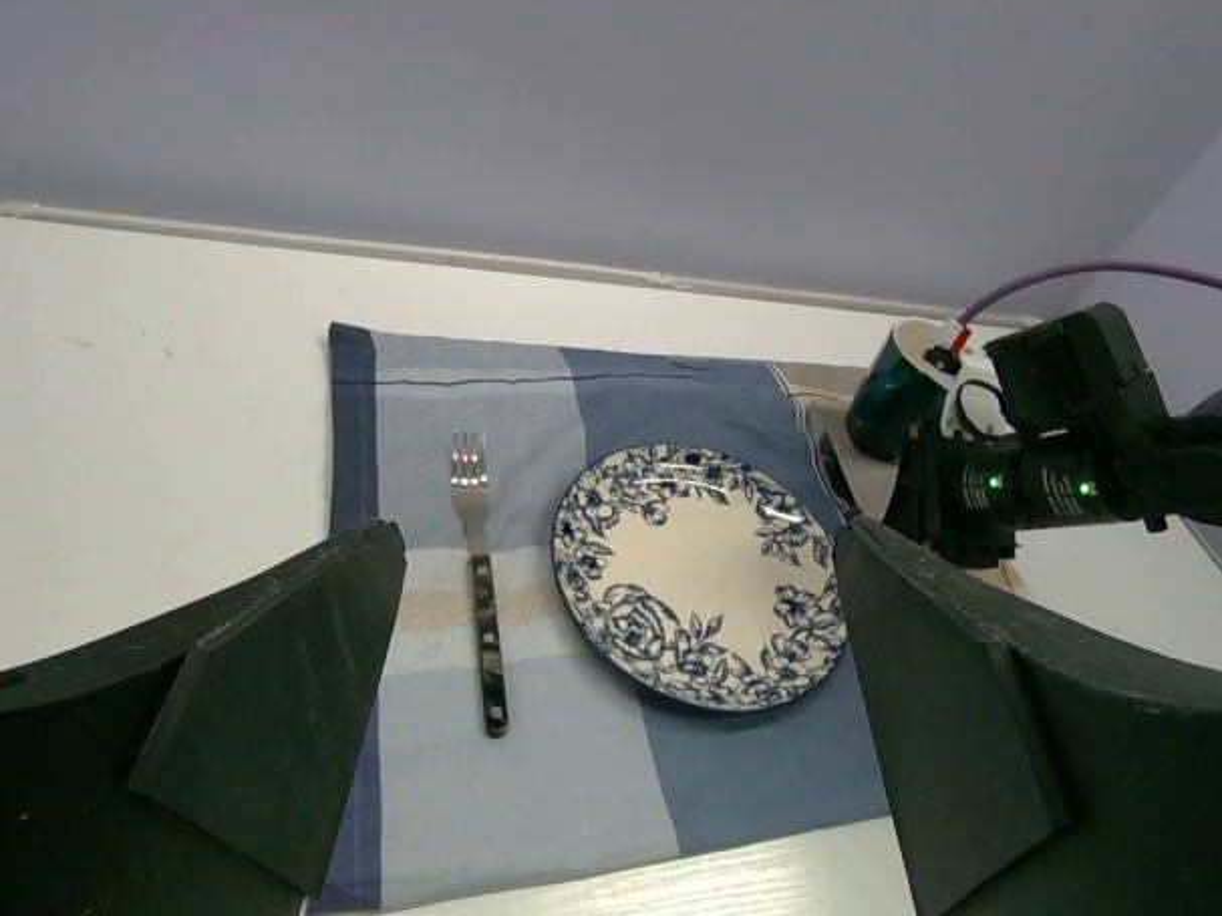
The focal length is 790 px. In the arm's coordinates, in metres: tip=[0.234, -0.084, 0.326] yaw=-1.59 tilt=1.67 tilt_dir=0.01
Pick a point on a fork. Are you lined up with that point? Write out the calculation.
Fork: pixel (468, 443)
Going straight down, the gripper lands: below the picture
Error right in the picture ≈ -0.037 m
Error up in the picture ≈ 0.306 m
Picture right, in the arm's axes = (cos(yaw), sin(yaw)) = (cos(-1.59), sin(-1.59)) = (-0.019, -1.000)
Picture up, in the arm's axes = (-sin(yaw), cos(yaw)) = (1.000, -0.019)
Move = error right × picture right + error up × picture up = -0.037 × (-0.019, -1.000) + 0.306 × (1.000, -0.019) = (0.307, 0.031) m
Goal = tip + move = (0.234, -0.084) + (0.307, 0.031) = (0.541, -0.053) m
Distance to move = √(0.307² + 0.031²) = 0.309 m
Lined up (within 0.02 m)? 0.309 ≥ 0.02, so no
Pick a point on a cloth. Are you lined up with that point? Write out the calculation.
Cloth: pixel (611, 776)
Going straight down, the gripper lands: below the picture
Error right in the picture ≈ 0.078 m
Error up in the picture ≈ 0.086 m
Picture right, in the arm's axes = (cos(yaw), sin(yaw)) = (cos(-1.59), sin(-1.59)) = (-0.019, -1.000)
Picture up, in the arm's axes = (-sin(yaw), cos(yaw)) = (1.000, -0.019)
Move = error right × picture right + error up × picture up = 0.078 × (-0.019, -1.000) + 0.086 × (1.000, -0.019) = (0.085, -0.080) m
Goal = tip + move = (0.234, -0.084) + (0.085, -0.080) = (0.319, -0.164) m
Distance to move = √(0.085² + (-0.080)²) = 0.117 m
Lined up (within 0.02 m)? 0.117 ≥ 0.02, so no
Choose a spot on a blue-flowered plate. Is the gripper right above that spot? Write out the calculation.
Blue-flowered plate: pixel (691, 562)
Going straight down, the gripper lands: below the picture
Error right in the picture ≈ 0.130 m
Error up in the picture ≈ 0.239 m
Picture right, in the arm's axes = (cos(yaw), sin(yaw)) = (cos(-1.59), sin(-1.59)) = (-0.019, -1.000)
Picture up, in the arm's axes = (-sin(yaw), cos(yaw)) = (1.000, -0.019)
Move = error right × picture right + error up × picture up = 0.130 × (-0.019, -1.000) + 0.239 × (1.000, -0.019) = (0.237, -0.135) m
Goal = tip + move = (0.234, -0.084) + (0.237, -0.135) = (0.471, -0.219) m
Distance to move = √(0.237² + (-0.135)²) = 0.273 m
Lined up (within 0.02 m)? 0.273 ≥ 0.02, so no
